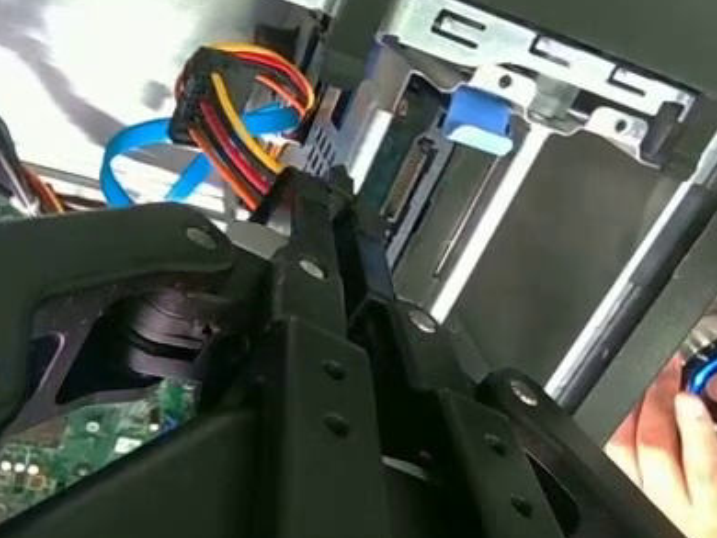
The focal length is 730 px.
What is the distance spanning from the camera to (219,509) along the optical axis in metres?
0.072

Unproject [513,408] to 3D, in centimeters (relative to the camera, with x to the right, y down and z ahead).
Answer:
(2.4, 2.2, 11.7)

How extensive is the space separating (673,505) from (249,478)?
0.461 m

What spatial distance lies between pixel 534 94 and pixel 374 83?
42 millimetres

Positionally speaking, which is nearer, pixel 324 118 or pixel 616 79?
pixel 616 79

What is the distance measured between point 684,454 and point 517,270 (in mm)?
233

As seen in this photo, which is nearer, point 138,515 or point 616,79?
point 138,515

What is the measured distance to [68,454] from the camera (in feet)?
1.266

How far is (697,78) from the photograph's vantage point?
0.176 meters

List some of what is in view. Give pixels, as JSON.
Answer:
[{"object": "blue wire", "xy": [114, 166]}]

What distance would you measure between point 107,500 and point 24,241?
0.121 feet

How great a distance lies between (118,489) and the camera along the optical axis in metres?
0.068

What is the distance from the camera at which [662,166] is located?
0.192 m

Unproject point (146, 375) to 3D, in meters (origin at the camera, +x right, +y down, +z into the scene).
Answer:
(-0.031, 0.016, 0.105)

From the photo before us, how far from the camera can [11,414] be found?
0.214 ft

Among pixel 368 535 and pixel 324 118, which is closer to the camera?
pixel 368 535

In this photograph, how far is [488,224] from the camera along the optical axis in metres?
0.205

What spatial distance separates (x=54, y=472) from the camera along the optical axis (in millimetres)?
390
